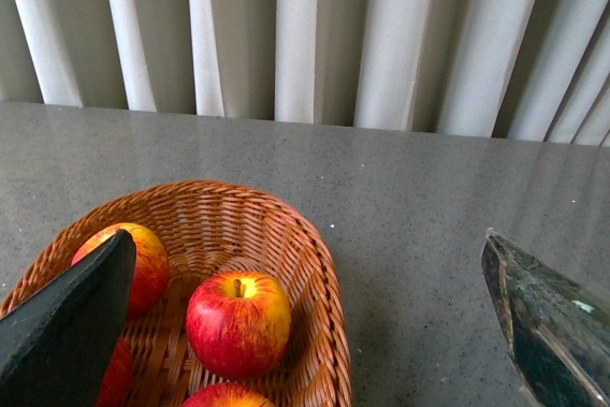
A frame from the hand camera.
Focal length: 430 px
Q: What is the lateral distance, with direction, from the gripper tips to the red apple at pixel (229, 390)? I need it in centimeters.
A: 2.9 to the left
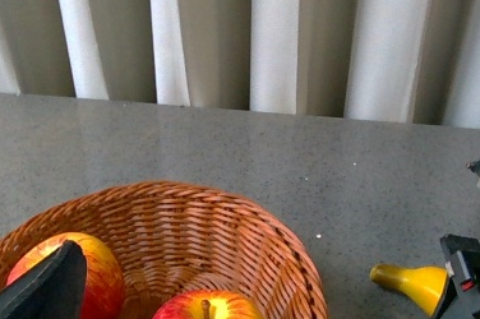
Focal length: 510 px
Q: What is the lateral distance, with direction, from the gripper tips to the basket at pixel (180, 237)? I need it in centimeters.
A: 5.6 to the left
